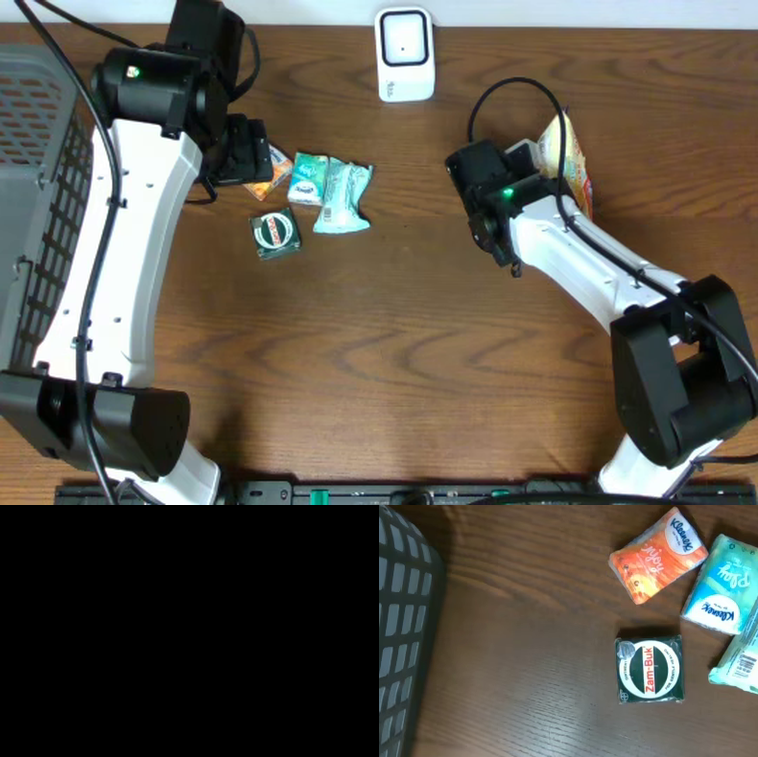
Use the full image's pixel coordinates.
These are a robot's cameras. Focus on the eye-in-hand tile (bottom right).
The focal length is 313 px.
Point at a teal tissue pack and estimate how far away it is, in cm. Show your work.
Position in the image: (727, 581)
Endpoints: (708, 627), (747, 544)
Span in the image = √((747 - 708)² + (627 - 544)²) = 92 px
Physical span ≈ 7.5 cm
Depth = focal length × physical span / span in the image = 313 × 7.5 / 92 = 25.5 cm
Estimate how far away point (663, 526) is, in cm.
26.5
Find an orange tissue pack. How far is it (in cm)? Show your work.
Position in the image: (657, 556)
Endpoints: (621, 581), (695, 529)
Span in the image = √((695 - 621)² + (581 - 529)²) = 90 px
Physical span ≈ 7.5 cm
Depth = focal length × physical span / span in the image = 313 × 7.5 / 90 = 26.1 cm
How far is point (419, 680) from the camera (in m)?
0.34
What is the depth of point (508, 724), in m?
0.35
